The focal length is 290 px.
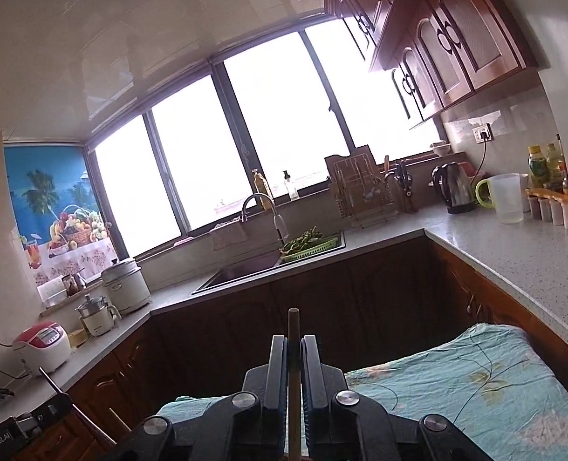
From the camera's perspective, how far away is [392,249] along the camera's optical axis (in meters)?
1.063

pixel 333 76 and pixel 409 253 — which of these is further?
pixel 333 76

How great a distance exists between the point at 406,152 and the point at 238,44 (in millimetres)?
1301

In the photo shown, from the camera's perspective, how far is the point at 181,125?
1793 millimetres

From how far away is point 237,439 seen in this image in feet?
0.197

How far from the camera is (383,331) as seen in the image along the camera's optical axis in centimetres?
111.3

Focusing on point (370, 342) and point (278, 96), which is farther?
point (278, 96)

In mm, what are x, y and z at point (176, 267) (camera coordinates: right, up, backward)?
(-722, -234, -1815)

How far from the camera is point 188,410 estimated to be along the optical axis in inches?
18.92

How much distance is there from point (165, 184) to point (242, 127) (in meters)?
0.651

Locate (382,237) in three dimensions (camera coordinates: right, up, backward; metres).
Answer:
(0.397, -0.021, -1.110)

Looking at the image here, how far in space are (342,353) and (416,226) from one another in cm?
63.6

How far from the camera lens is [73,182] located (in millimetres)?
1716

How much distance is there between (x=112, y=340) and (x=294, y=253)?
935mm

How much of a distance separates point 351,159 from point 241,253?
0.829m

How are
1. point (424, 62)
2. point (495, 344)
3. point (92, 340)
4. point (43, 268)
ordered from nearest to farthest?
point (495, 344)
point (424, 62)
point (92, 340)
point (43, 268)

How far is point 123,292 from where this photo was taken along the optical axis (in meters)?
1.386

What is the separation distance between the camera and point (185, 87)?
1.749 m

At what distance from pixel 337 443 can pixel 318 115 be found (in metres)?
1.779

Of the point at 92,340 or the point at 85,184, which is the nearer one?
the point at 92,340

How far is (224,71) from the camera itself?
1.691 meters

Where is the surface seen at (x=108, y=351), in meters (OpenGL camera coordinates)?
(-0.756, -0.486, -0.971)

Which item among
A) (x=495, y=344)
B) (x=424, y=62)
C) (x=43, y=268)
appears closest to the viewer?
(x=495, y=344)
